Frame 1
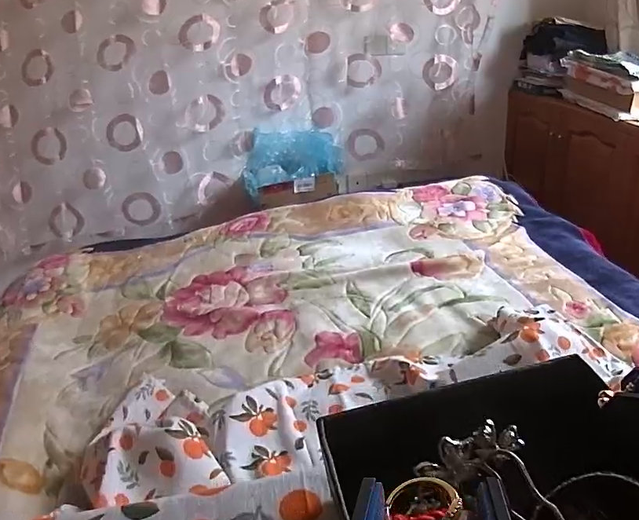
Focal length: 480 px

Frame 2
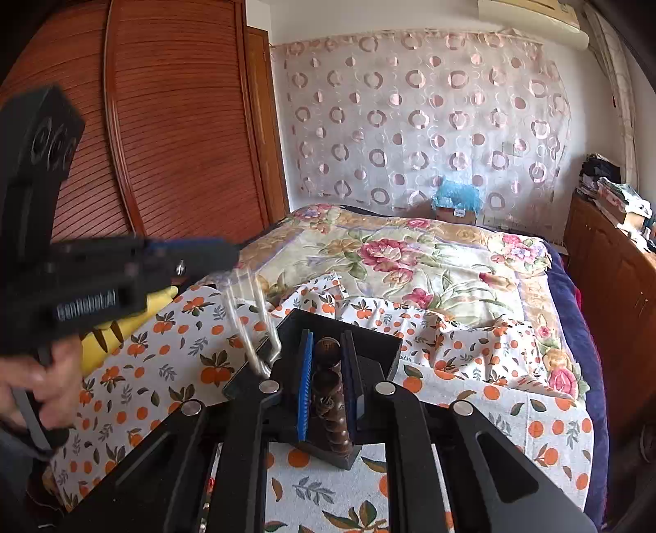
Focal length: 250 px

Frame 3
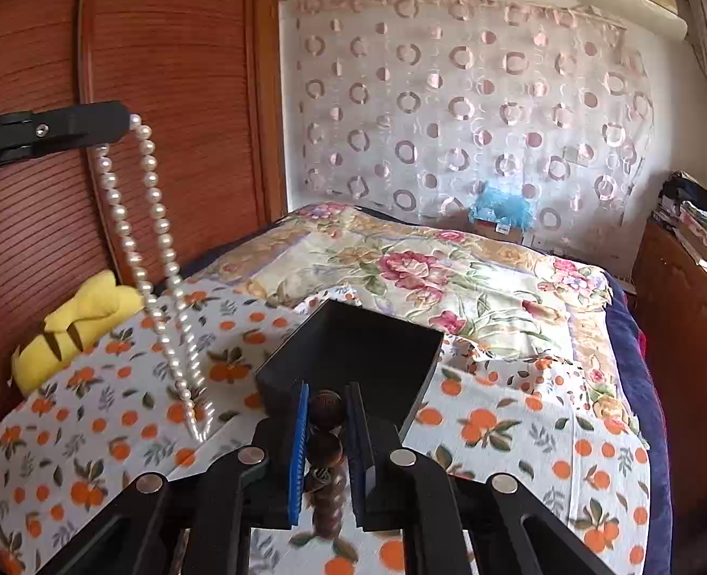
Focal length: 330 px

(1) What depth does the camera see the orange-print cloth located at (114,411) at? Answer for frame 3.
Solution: 267 mm, roughly.
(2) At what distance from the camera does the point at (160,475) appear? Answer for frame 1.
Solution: Maybe 509 mm.
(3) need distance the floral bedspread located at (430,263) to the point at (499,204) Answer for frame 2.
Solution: Best guess: 1155 mm.
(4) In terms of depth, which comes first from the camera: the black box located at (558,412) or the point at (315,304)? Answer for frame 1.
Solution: Pretty sure it's the black box located at (558,412).
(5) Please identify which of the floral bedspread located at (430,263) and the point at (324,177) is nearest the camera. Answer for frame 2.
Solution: The floral bedspread located at (430,263), it seems.
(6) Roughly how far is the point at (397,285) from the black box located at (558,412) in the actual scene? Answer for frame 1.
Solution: It comes to 745 mm.
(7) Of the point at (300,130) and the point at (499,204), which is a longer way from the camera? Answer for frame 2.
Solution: The point at (300,130), I'd say.
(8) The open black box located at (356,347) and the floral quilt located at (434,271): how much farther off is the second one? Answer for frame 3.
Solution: Close to 779 mm.
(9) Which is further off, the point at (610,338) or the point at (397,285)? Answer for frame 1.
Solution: The point at (397,285) lies farther out.
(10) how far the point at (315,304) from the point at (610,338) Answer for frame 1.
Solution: 545 mm
